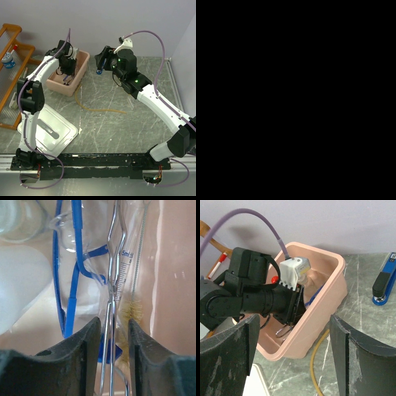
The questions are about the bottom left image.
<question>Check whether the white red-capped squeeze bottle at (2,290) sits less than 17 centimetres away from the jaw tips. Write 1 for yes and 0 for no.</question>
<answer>1</answer>
